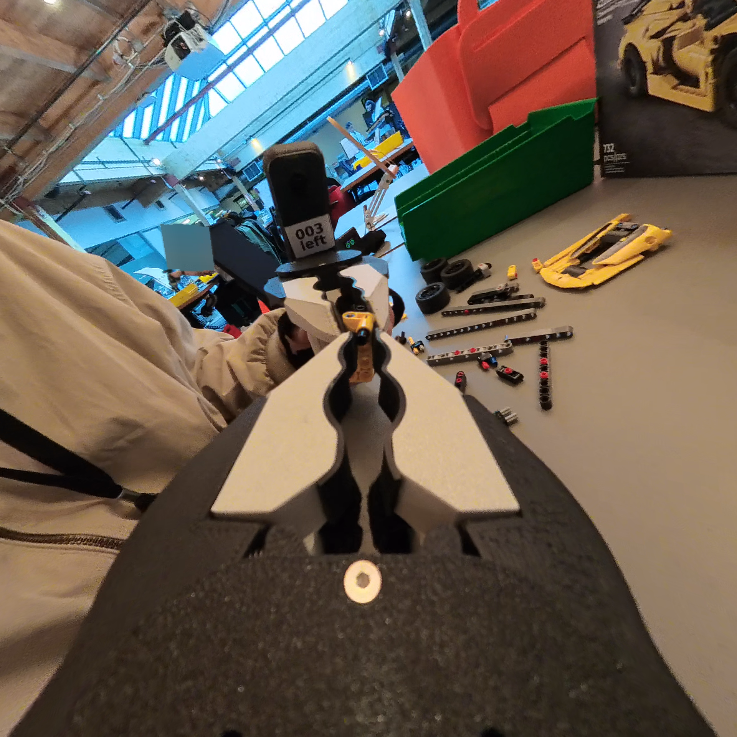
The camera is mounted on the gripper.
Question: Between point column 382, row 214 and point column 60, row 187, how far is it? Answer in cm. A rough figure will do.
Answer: ~654cm

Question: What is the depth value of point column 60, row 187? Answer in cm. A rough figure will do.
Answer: ~483cm

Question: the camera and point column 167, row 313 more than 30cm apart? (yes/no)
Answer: yes

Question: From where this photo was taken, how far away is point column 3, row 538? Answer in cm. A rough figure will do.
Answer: ~21cm

